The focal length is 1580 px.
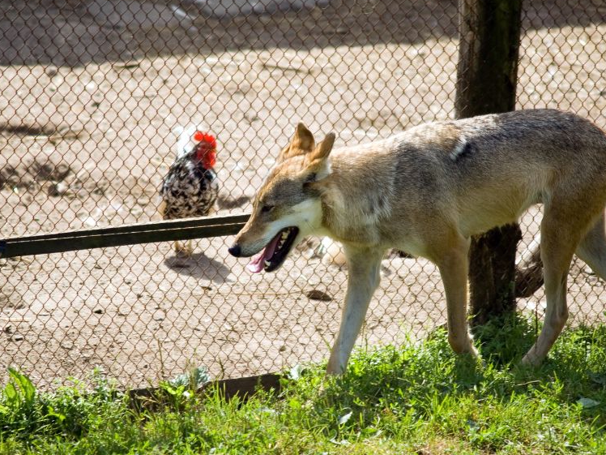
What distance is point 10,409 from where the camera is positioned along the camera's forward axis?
915 centimetres

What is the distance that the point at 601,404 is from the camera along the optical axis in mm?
9163

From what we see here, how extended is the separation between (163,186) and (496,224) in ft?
16.6

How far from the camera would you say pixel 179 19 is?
2290cm

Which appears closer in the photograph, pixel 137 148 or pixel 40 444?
pixel 40 444

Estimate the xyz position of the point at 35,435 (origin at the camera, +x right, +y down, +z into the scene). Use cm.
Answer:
(-150, 116, 880)

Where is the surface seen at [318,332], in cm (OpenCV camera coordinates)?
(13, 83, 1249)

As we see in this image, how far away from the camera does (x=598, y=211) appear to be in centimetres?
1008

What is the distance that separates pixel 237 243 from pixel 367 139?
8.44 m

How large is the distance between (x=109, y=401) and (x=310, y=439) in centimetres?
183

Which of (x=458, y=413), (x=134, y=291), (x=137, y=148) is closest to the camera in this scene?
(x=458, y=413)

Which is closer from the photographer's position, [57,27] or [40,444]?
[40,444]

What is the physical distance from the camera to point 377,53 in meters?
20.2

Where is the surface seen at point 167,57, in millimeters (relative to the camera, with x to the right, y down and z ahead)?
(-1780, -2231, 20675)

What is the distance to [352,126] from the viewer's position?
59.9 ft

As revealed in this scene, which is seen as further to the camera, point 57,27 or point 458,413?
point 57,27

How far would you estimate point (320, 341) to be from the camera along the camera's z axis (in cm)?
1236

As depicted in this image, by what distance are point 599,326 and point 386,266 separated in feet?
10.6

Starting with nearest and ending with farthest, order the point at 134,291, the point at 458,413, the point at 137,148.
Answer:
the point at 458,413
the point at 134,291
the point at 137,148

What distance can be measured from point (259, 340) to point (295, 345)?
33cm

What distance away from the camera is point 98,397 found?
9.64m

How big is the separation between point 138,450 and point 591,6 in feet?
57.3

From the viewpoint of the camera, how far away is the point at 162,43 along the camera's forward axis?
21.7m
